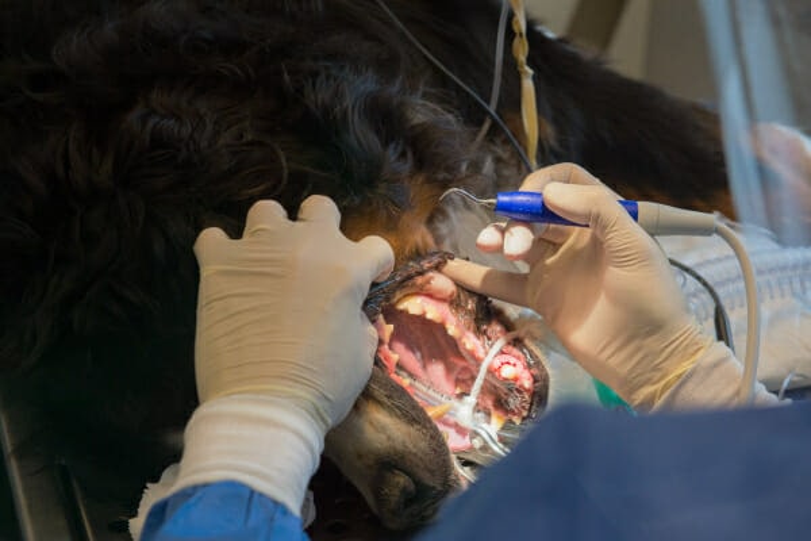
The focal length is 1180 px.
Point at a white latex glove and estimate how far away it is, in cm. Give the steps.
Location: (277, 345)
Endpoints: (245, 483), (315, 196)
Size in pixels = sqrt((315 - 245)**2 + (483 - 196)**2) = 295 px
Actual size ~ 15.1 cm
Depth = focal length * actual size / size in pixels = 1180 * 15.1 / 295 = 60.4 cm
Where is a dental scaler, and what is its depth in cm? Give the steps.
Location: (637, 210)
Endpoints: (439, 199), (715, 226)
Size in pixels = sqrt((715 - 439)**2 + (226 - 199)**2) = 277 px
Actual size ~ 15.4 cm
Depth = focal length * actual size / size in pixels = 1180 * 15.4 / 277 = 65.6 cm
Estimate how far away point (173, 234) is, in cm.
63.9
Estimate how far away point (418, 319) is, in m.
0.705
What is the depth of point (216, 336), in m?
0.609
